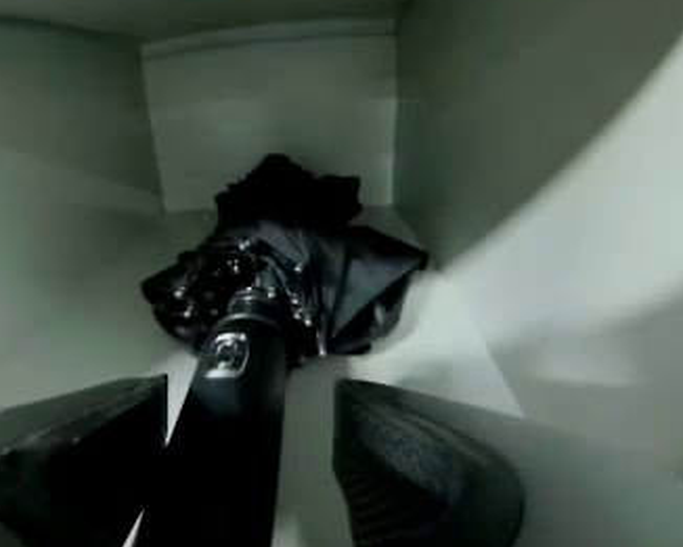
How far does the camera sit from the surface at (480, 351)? 0.175 metres
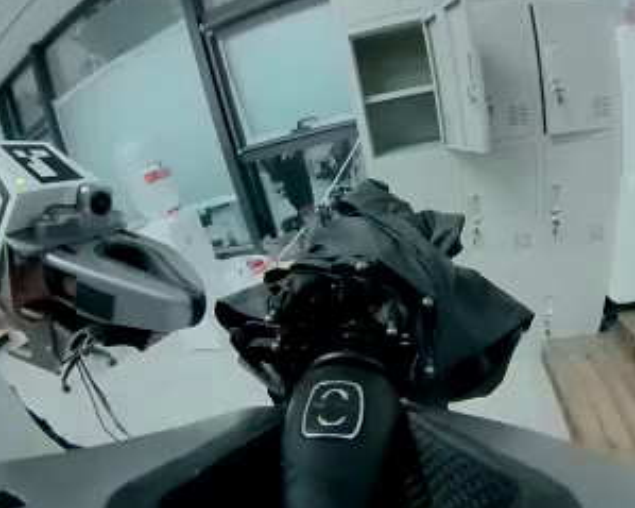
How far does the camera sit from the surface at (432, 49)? 0.859 metres
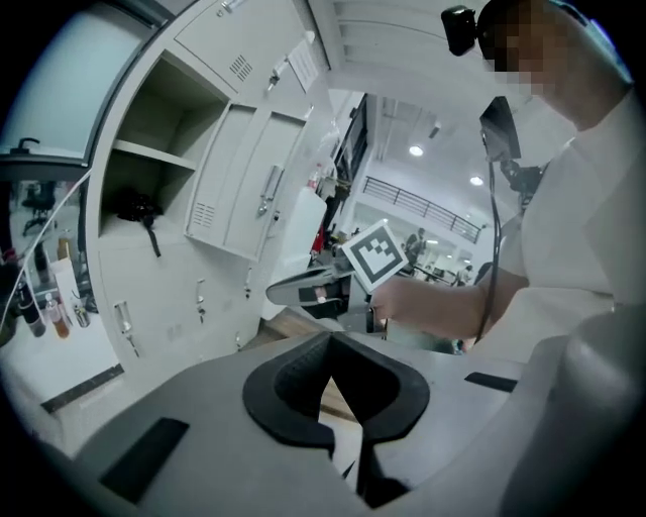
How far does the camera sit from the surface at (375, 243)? 0.179 metres
